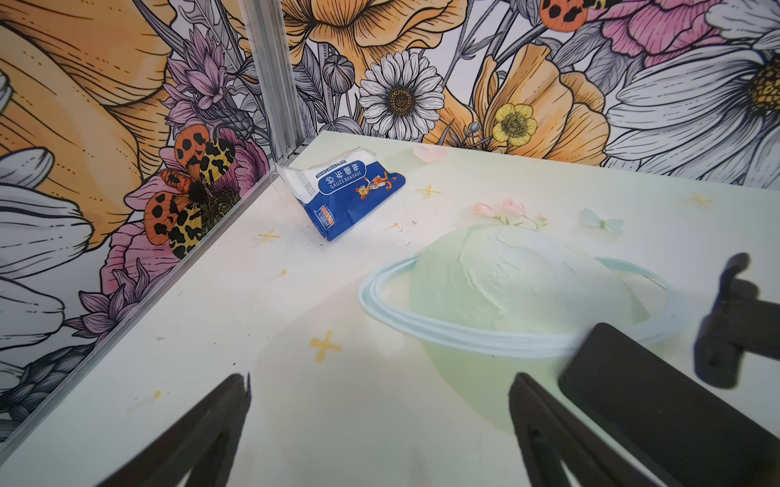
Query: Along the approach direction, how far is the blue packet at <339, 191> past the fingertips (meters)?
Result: about 0.215 m
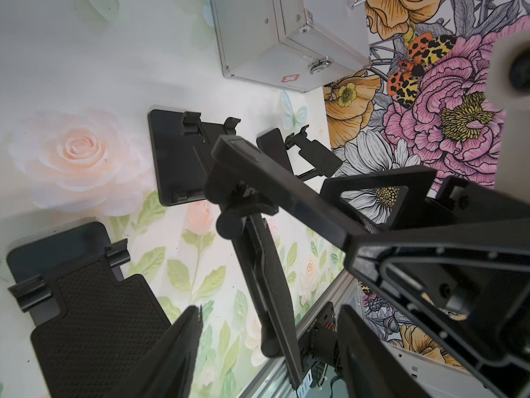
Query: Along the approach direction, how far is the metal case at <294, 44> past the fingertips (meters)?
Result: about 0.301 m
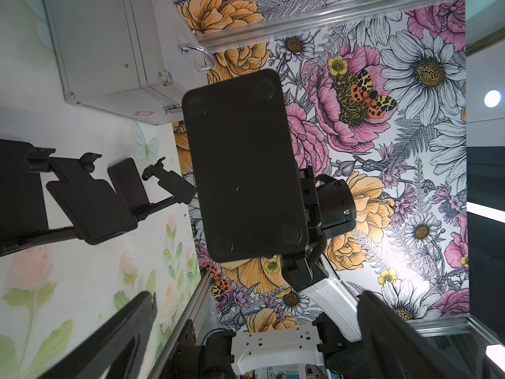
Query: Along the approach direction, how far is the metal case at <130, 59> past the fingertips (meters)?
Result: about 0.287 m
